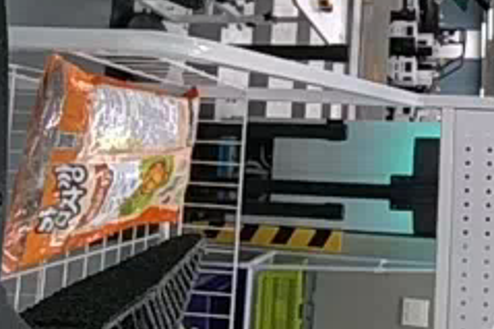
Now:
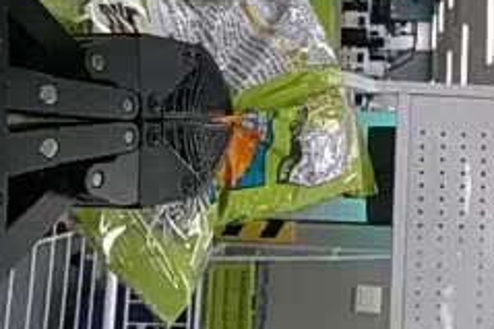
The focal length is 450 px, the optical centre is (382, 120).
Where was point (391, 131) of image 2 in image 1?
[436, 146]
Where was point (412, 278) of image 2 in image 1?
[457, 301]
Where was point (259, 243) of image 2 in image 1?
[307, 252]
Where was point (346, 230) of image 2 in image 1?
[392, 242]
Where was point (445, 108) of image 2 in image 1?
[492, 123]
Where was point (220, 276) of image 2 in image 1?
[268, 284]
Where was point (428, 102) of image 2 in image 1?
[474, 117]
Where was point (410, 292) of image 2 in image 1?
[455, 316]
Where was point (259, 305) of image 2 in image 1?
[306, 314]
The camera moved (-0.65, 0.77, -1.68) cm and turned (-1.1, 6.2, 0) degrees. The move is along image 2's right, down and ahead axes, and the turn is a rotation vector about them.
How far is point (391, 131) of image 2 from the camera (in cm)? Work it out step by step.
Same point in image 1: (436, 146)
Lens distortion: small
Corrected for the turn = (436, 146) rotated by (1.1, -6.2, 0) degrees = (387, 137)
Parallax in y = 137 - 131 = 6 px, too small to triangulate
Estimated depth ~ 159.5 cm
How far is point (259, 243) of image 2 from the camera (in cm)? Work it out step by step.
Same point in image 1: (307, 252)
Lens distortion: small
Corrected for the turn = (307, 252) rotated by (1.1, -6.2, 0) degrees = (256, 246)
Parallax in x = 256 - 259 = -3 px, too small to triangulate
Estimated depth ~ 217.2 cm
